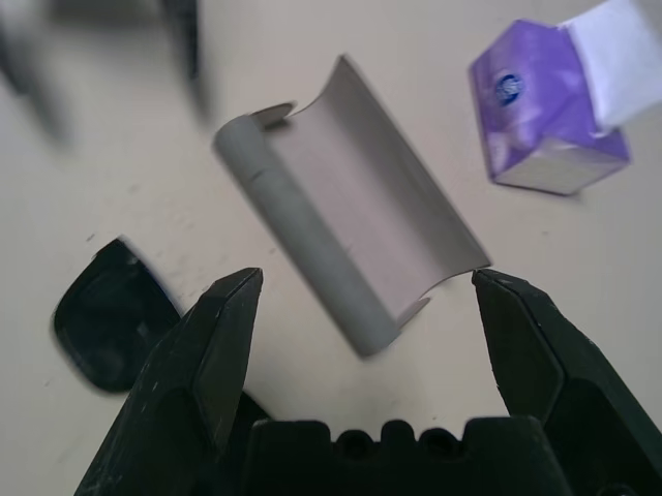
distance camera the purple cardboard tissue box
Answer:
29.7 cm
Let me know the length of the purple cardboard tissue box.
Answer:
14.8 cm
